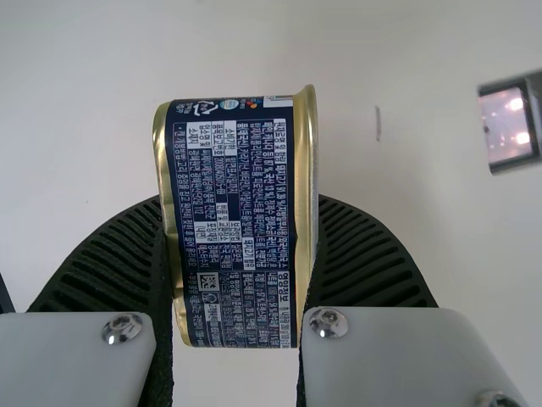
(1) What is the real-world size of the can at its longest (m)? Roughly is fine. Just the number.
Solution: 0.08
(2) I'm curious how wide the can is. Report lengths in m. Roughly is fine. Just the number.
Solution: 0.05
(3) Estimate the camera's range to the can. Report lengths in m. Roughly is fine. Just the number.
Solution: 0.09
